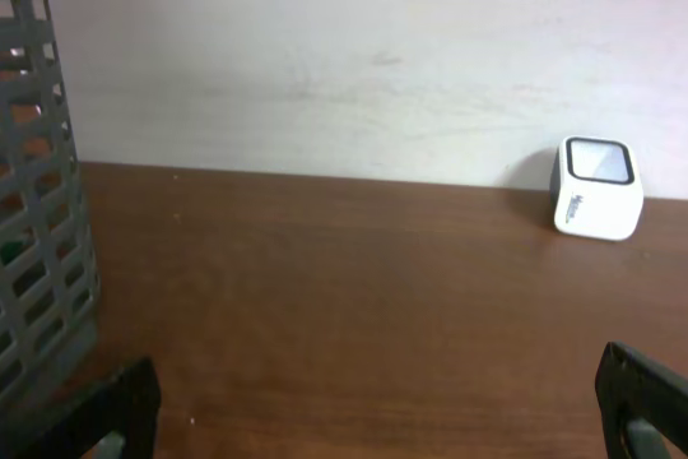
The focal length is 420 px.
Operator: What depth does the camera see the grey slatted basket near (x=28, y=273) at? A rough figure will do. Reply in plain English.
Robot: Relative to the camera, the grey slatted basket near (x=28, y=273) sits at a depth of 244 mm.
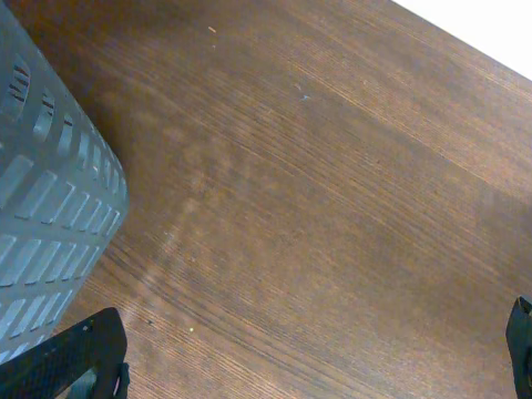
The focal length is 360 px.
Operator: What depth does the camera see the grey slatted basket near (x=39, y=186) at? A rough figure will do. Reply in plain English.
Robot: Relative to the camera, the grey slatted basket near (x=39, y=186) sits at a depth of 180 mm.
